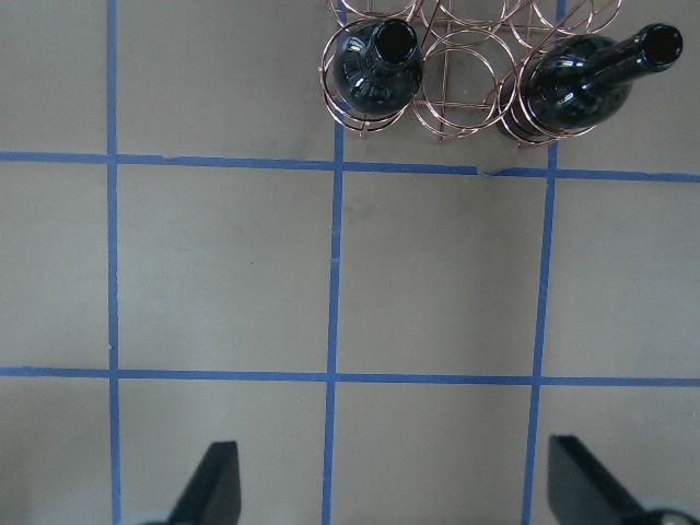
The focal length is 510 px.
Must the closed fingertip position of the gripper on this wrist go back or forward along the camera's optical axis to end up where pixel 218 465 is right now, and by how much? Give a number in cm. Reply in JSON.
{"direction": "back", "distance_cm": 3.2}

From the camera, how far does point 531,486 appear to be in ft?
1.963

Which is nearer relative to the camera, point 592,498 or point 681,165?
point 592,498

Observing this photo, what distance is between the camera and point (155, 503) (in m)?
0.585

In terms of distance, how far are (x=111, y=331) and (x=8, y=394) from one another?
139 mm

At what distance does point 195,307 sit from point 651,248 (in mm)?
519

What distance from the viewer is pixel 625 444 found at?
0.597 m

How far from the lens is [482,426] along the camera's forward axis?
0.588m

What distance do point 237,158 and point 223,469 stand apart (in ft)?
1.507

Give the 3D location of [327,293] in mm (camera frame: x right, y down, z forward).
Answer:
(-32, 39, 566)

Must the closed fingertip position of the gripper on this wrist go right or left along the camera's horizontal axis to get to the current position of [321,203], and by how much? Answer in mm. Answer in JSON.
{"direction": "left", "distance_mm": 50}

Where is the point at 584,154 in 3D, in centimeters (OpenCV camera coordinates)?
(25.3, -11.6, 56.0)

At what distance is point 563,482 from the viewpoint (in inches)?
5.30

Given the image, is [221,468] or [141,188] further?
[141,188]

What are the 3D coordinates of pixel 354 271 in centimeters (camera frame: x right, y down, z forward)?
(-0.2, 1.4, 56.5)

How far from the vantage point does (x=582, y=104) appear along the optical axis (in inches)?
15.35

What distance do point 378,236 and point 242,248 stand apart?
0.497 ft

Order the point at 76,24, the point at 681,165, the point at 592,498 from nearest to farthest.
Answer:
the point at 592,498 < the point at 76,24 < the point at 681,165

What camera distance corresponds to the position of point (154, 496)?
1.915ft

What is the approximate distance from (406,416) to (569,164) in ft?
1.110

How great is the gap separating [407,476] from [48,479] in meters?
0.414

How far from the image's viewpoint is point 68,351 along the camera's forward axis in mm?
563

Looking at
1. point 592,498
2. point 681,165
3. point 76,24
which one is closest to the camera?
point 592,498

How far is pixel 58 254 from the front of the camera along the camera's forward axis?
0.551m

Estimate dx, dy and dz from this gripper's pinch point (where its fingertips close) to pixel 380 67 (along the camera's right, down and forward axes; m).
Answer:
(0.004, -0.178, 0.151)

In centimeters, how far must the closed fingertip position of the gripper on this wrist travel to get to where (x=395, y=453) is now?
46.1
